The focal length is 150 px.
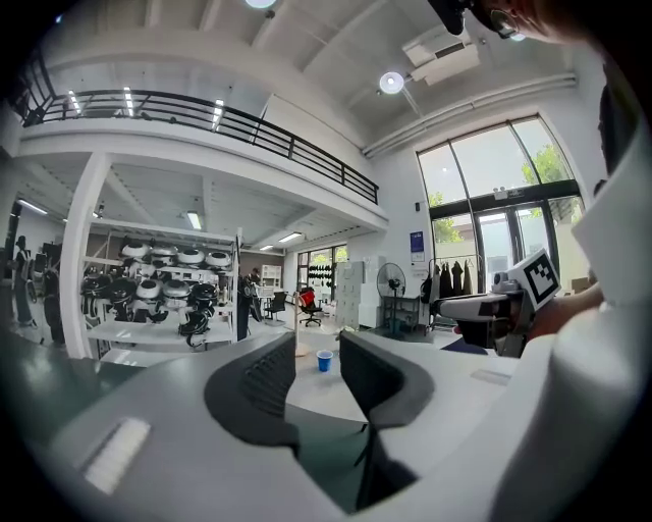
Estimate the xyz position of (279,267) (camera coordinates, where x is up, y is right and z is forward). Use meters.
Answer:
(-0.431, -1.604, 5.823)

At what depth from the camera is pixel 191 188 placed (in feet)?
7.098

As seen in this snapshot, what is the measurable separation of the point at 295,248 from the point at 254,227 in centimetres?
198.8

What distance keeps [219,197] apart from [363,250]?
12.395ft

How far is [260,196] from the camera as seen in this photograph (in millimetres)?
2709

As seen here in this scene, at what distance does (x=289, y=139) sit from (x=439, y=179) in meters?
3.503

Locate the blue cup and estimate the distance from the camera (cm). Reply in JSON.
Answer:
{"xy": [324, 360], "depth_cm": 59.5}

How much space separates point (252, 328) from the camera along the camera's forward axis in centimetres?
350.6

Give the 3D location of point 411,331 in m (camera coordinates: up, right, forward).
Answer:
(-1.599, 1.909, 2.784)

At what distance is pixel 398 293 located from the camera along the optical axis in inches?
126.39

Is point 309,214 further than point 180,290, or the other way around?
point 309,214

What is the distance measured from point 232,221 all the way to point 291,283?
10.097ft

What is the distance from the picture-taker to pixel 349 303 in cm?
392.4

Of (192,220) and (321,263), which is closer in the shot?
(192,220)

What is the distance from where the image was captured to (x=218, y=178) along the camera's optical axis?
1.689 metres

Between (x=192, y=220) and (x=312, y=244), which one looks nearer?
(x=192, y=220)

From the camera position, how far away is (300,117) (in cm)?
274.9

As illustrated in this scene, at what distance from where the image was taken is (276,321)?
4.317 meters
